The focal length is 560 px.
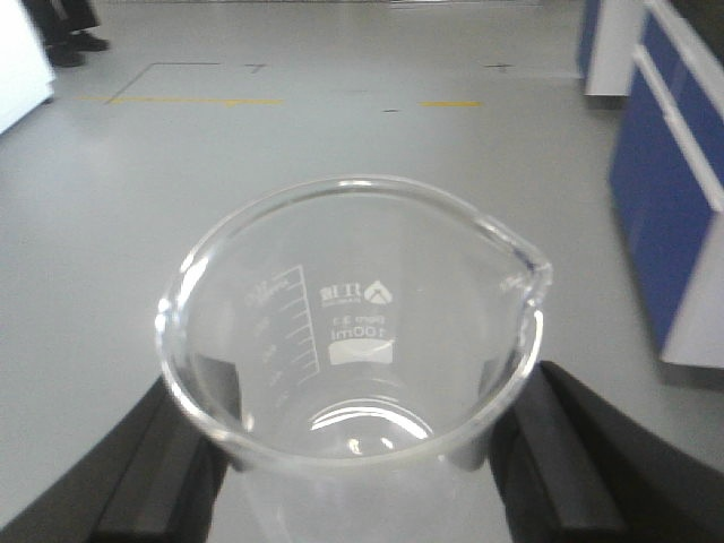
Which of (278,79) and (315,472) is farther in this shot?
(278,79)

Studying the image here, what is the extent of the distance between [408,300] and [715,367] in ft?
5.071

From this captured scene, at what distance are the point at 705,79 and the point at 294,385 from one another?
1301mm

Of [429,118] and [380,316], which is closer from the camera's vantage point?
[380,316]

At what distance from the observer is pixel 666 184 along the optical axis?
4.494 feet

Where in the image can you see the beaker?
(353,339)

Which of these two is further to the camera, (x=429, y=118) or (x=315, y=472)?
(x=429, y=118)

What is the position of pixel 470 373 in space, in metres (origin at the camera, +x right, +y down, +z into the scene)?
(0.028, 0.031, 0.144)

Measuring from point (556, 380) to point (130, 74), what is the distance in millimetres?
3451

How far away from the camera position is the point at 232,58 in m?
3.212

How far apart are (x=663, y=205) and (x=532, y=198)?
622 millimetres

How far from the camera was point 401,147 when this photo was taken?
232.7 centimetres

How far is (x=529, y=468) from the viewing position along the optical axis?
0.107 meters

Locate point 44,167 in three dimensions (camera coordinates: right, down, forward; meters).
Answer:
(-1.334, -0.361, 2.384)

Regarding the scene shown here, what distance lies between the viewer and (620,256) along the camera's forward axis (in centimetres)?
173.6

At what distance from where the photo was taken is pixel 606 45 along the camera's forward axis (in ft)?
7.381

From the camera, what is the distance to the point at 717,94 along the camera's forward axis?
109.8cm

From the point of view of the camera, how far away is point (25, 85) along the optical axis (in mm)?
2716
